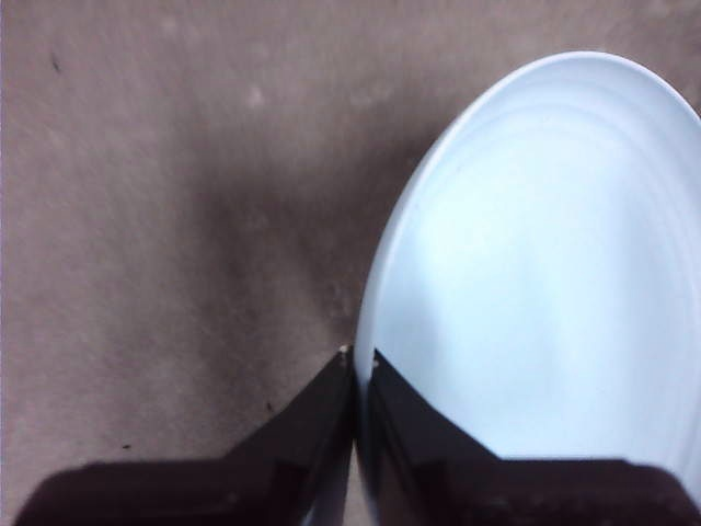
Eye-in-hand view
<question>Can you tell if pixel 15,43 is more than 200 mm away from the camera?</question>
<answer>yes</answer>
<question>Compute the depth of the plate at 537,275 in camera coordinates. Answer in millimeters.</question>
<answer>183 mm</answer>
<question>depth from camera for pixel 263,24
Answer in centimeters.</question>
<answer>35.2 cm</answer>
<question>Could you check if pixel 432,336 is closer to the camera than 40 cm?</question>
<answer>yes</answer>
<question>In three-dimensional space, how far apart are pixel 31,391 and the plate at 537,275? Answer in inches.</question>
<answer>10.3 in</answer>
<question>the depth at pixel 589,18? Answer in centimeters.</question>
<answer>38.0 cm</answer>
